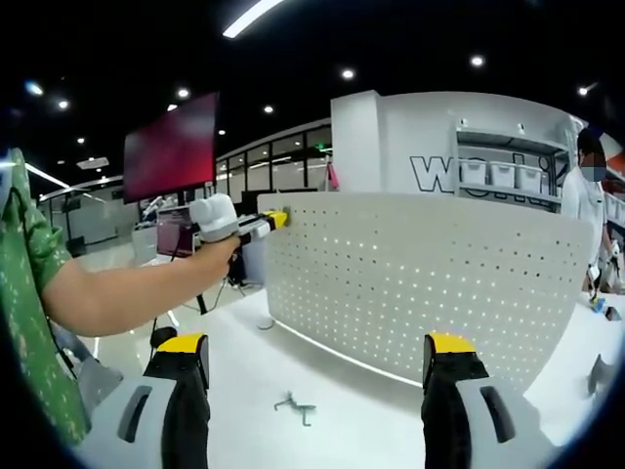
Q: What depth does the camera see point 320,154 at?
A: Approx. 3.67 m
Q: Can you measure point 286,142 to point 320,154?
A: Approx. 1.03 m
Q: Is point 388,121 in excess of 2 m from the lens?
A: Yes
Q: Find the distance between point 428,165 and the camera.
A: Approx. 2.22 m
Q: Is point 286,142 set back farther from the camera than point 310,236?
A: Yes
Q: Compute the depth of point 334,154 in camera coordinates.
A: Approx. 2.73 m
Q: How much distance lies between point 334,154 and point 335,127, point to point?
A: Approx. 0.42 m
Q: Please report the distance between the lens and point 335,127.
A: Approx. 2.62 m
